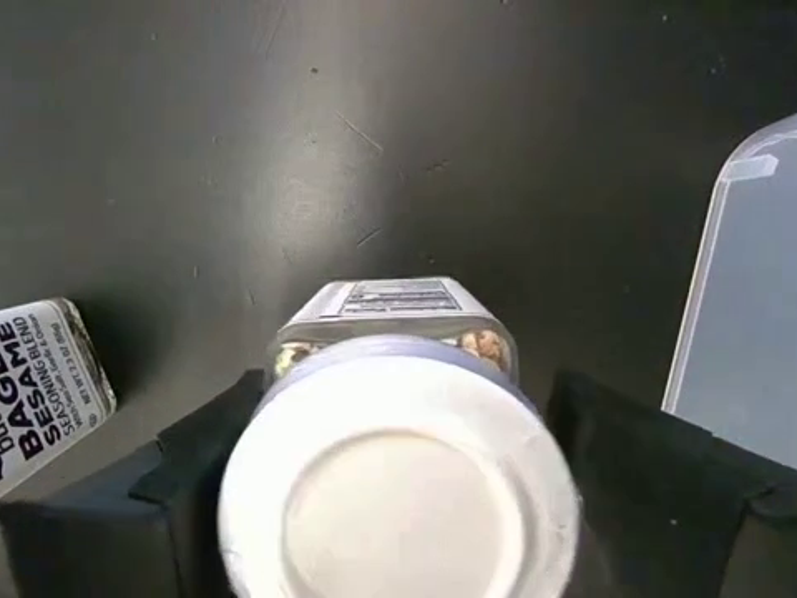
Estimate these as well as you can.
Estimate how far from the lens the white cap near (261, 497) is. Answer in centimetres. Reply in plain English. 6.7 cm from the camera.
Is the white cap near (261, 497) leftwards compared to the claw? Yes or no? yes
